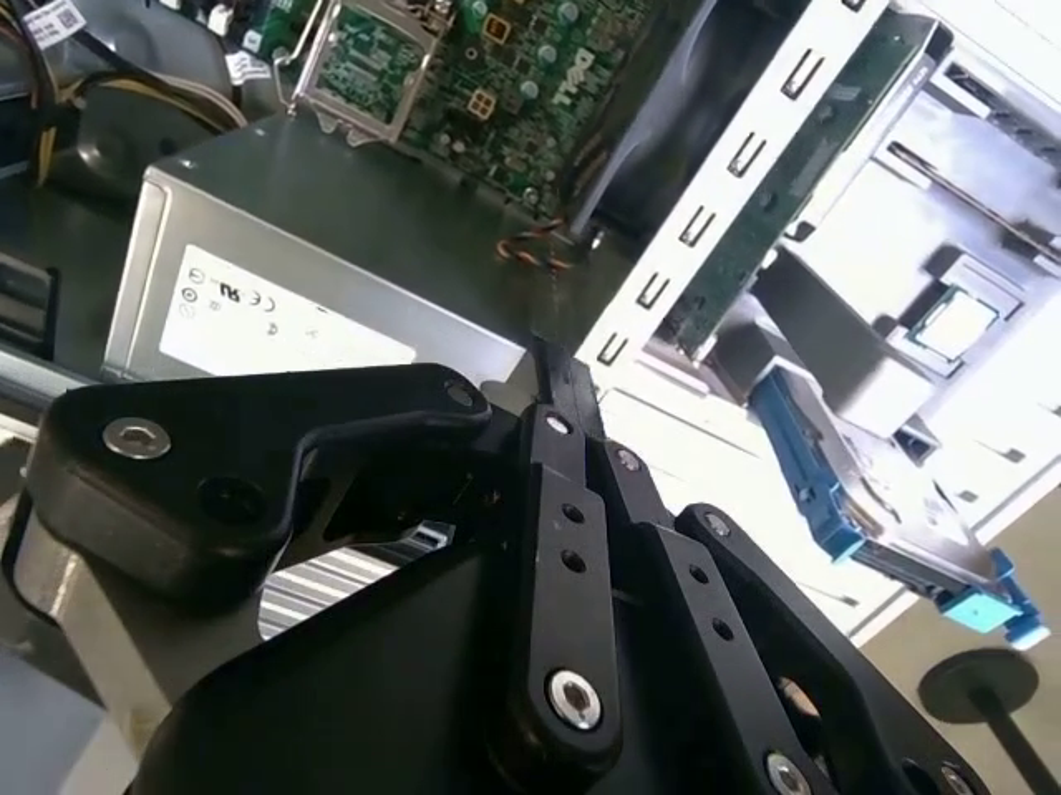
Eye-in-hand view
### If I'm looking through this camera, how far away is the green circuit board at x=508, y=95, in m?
~0.309 meters

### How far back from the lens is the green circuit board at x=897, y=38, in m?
~0.254 meters

